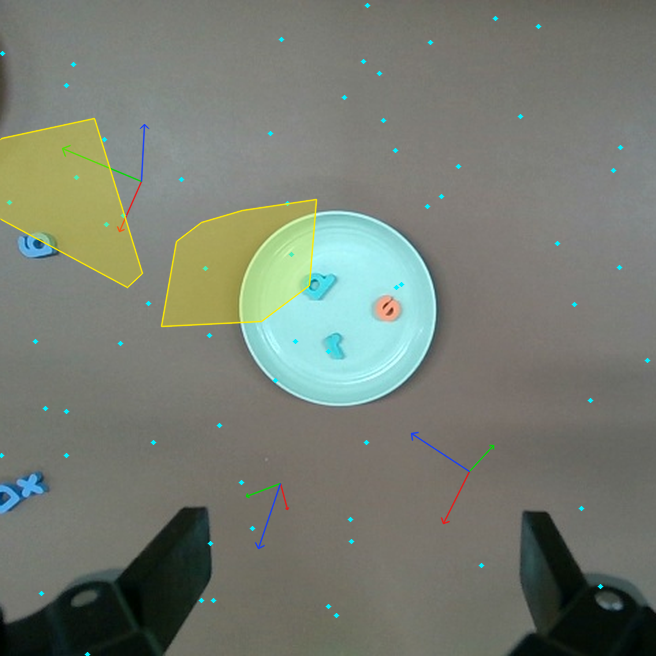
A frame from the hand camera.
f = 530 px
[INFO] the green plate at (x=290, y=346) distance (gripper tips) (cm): 41.0
